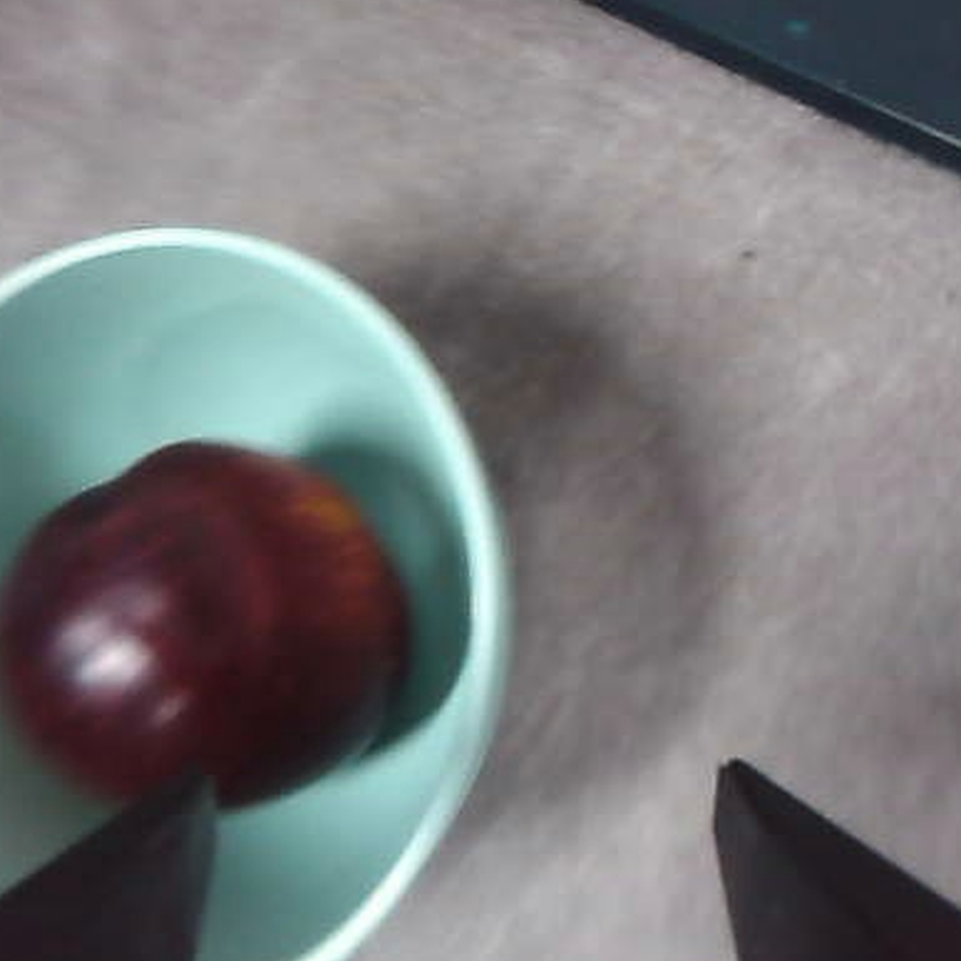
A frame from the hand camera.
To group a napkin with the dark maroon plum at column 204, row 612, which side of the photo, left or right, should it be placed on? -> left
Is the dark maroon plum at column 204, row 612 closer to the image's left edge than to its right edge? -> yes
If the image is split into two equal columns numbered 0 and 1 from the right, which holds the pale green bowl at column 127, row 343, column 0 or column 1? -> column 1
